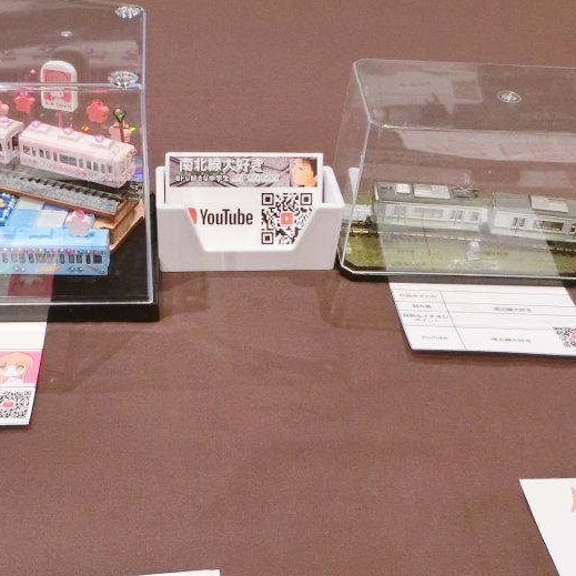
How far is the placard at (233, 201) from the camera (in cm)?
47.4
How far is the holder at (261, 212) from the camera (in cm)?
46.4
